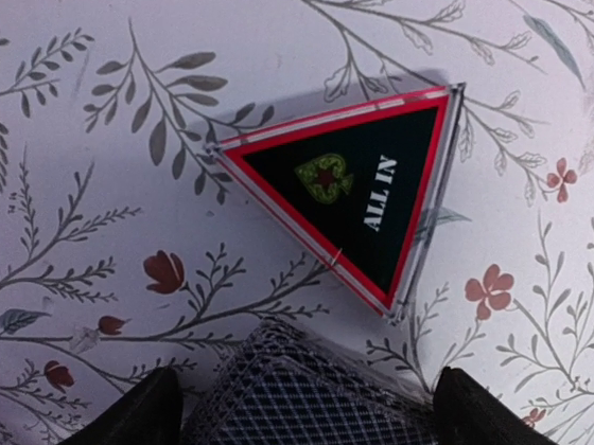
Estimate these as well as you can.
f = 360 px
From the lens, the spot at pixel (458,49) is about 88 millimetres away.
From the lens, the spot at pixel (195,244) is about 91 millimetres away.
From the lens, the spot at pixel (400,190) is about 90 millimetres away.
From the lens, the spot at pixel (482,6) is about 87 millimetres away.
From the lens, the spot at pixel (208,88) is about 85 millimetres away.
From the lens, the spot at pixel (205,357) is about 97 millimetres away.
